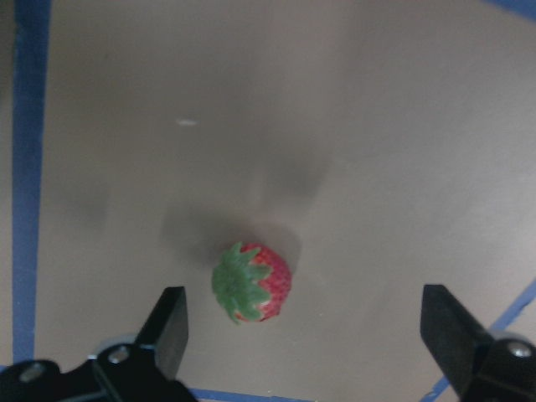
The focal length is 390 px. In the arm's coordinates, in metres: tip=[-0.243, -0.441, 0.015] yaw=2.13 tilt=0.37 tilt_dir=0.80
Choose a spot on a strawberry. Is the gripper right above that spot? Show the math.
Strawberry: pixel (252, 278)
Going straight down, the gripper lands at: (296, 259)
Error right in the picture ≈ -0.020 m
Error up in the picture ≈ 0.013 m (measured in the arm's xy plane; from this camera angle, the point appears below the landing spot)
Picture right, in the arm's axes = (cos(yaw), sin(yaw)) = (cos(2.13), sin(2.13)) = (-0.531, 0.848)
Picture up, in the arm's axes = (-sin(yaw), cos(yaw)) = (-0.848, -0.531)
Move = error right × picture right + error up × picture up = -0.020 × (-0.531, 0.848) + 0.013 × (-0.848, -0.531) = (0.000, -0.024) m
New position = tip + move = (-0.243, -0.441) + (0.000, -0.024) = (-0.243, -0.465) m
Distance to move = √(0.000² + (-0.024)²) = 0.024 m
Lined up (within 0.02 m)? 0.024 ≥ 0.02, so no
